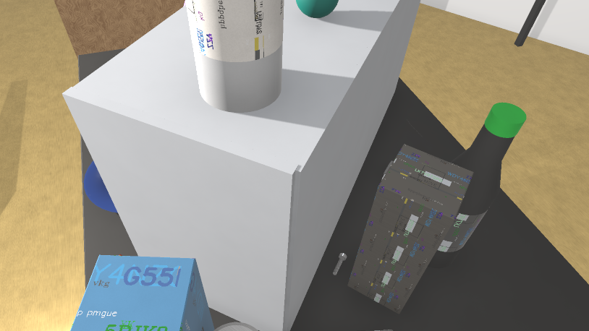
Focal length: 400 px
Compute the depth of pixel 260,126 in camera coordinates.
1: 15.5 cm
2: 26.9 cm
2
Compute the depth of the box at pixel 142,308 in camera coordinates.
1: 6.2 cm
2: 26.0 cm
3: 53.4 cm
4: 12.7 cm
2
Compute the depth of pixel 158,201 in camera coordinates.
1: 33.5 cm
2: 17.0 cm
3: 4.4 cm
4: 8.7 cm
1
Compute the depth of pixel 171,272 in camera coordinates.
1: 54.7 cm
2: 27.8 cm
2
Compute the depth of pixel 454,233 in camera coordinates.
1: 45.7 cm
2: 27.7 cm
1
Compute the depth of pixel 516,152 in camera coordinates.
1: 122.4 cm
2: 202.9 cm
2
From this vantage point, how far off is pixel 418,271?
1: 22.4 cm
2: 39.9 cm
2
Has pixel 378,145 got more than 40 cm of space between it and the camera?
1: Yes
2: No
1
